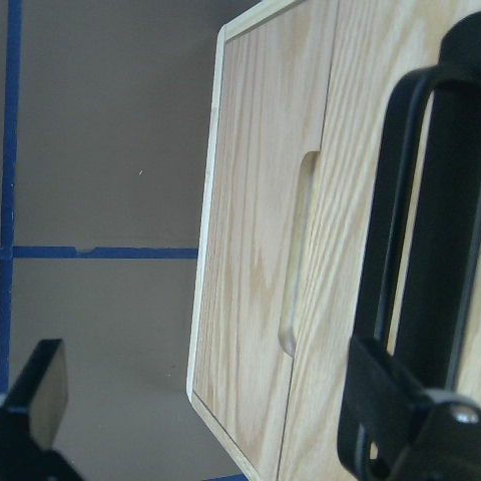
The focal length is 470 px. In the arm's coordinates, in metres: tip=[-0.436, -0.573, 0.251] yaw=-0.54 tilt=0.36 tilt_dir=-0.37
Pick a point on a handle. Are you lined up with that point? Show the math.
Handle: pixel (447, 230)
Going straight down, the gripper lands at: (88, 244)
Error right in the picture ≈ 0.081 m
Error up in the picture ≈ 0.039 m
Picture right, in the arm's axes = (cos(yaw), sin(yaw)) = (cos(-0.54), sin(-0.54)) = (0.858, -0.514)
Picture up, in the arm's axes = (-sin(yaw), cos(yaw)) = (0.514, 0.858)
Move = error right × picture right + error up × picture up = 0.081 × (0.858, -0.514) + 0.039 × (0.514, 0.858) = (0.090, -0.008) m
Target = tip + move = (-0.436, -0.573) + (0.090, -0.008) = (-0.346, -0.581) m
Distance to move = √(0.090² + (-0.008)²) = 0.090 m
Lined up (within 0.02 m)? 0.090 ≥ 0.02, so no
